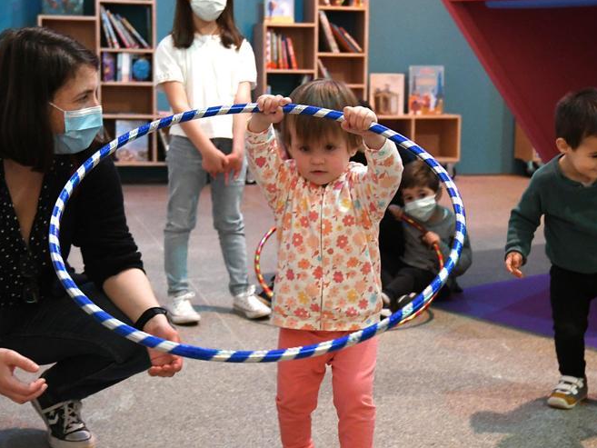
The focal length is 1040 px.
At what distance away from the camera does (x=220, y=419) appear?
2.66 metres

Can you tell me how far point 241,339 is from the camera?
348cm

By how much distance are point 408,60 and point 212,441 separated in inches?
260

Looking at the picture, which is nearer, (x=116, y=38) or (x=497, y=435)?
(x=497, y=435)

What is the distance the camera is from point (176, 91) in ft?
11.8

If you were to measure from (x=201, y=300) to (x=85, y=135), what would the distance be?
199cm

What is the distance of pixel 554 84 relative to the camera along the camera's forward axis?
416cm

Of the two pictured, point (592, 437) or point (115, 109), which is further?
point (115, 109)

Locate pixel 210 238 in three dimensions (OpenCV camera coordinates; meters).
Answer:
(-0.46, 0.08, 5.47)

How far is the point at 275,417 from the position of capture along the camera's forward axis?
268 centimetres

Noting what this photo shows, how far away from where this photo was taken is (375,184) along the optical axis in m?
2.13

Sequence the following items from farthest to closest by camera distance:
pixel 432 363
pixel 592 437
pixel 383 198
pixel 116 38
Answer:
pixel 116 38
pixel 432 363
pixel 592 437
pixel 383 198

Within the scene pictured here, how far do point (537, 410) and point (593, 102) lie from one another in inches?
32.3

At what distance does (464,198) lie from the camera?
285 inches

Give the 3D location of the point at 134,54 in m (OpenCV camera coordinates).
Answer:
(-1.25, -1.29, 7.97)

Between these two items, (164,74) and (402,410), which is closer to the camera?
(402,410)

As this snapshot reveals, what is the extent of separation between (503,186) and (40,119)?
6.31 meters

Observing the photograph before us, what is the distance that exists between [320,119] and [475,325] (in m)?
1.73

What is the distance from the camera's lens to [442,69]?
8654mm

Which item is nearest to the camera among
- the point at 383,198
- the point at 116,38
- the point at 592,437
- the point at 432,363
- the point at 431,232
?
the point at 383,198

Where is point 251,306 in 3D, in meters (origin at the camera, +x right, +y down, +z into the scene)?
(-0.17, 0.30, 3.78)

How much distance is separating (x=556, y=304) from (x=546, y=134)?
1.52 m

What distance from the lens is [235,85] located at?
12.2 feet
